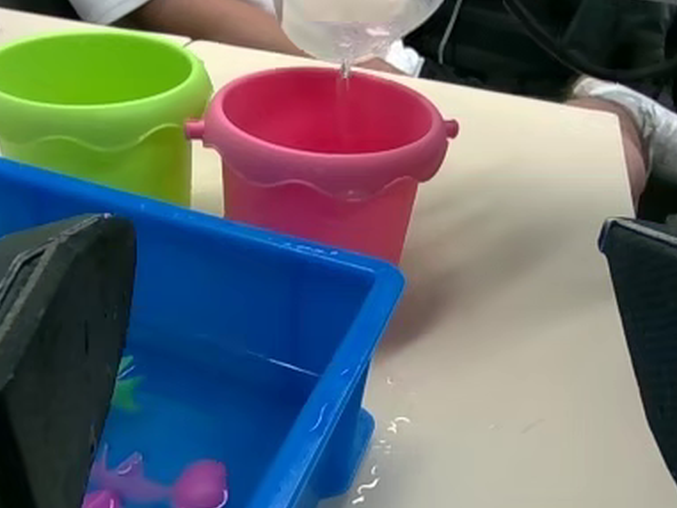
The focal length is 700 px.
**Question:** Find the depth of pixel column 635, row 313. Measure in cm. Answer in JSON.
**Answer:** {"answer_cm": 9.1}

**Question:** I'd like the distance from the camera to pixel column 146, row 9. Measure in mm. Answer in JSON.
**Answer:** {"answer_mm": 853}

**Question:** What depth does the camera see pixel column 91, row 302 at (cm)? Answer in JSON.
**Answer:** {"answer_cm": 7.8}

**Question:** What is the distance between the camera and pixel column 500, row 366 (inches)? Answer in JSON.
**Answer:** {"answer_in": 13.3}

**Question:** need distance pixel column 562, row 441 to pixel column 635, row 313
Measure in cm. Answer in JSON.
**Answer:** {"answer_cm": 22.9}

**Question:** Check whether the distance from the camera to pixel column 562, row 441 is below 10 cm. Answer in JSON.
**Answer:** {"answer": false}

